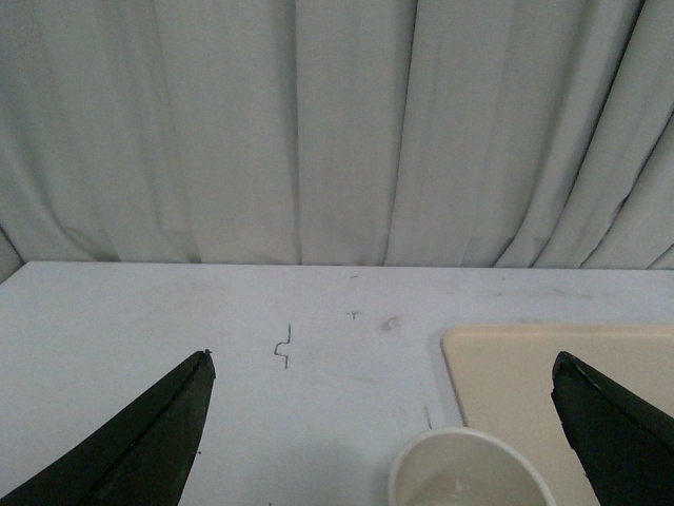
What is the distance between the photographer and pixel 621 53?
44.1 centimetres

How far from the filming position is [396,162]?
0.498m

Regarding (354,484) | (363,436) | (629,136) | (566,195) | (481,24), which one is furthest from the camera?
(566,195)

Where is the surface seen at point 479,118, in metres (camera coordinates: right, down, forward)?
(0.158, -0.155, 0.462)

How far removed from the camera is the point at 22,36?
0.427 metres

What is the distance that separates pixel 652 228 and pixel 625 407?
60.9 cm

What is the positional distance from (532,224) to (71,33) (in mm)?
574

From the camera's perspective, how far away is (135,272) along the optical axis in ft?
1.924

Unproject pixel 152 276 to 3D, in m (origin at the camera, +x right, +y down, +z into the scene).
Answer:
(-0.255, 0.024, 0.579)

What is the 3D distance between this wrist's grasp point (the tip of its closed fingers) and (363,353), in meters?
0.366

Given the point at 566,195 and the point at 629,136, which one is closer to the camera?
the point at 629,136

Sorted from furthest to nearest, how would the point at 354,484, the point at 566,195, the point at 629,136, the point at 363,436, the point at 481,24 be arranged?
the point at 566,195
the point at 629,136
the point at 481,24
the point at 363,436
the point at 354,484

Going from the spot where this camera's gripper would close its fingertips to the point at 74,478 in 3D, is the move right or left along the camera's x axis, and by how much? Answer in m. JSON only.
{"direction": "left", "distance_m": 0.048}

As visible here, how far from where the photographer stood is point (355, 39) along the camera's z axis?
418 millimetres

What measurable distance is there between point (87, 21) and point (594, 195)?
60.2 centimetres

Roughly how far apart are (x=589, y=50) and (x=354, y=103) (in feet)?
0.806

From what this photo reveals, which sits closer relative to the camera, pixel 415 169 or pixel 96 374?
pixel 96 374

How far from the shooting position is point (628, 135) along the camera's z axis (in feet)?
1.558

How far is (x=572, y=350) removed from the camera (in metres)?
0.467

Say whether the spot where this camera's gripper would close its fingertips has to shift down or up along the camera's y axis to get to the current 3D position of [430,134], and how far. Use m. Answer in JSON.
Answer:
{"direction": "up", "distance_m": 0.161}

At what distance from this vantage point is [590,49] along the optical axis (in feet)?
1.397

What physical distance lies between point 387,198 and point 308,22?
217 millimetres

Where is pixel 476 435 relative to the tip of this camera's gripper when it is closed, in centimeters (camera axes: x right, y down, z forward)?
(8.4, 9.6, 17.6)

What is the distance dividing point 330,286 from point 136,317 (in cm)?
24.3

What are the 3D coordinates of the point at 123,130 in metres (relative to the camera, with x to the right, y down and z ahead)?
(-0.243, -0.147, 0.477)

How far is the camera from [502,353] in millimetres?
458

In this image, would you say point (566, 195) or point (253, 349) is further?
point (566, 195)
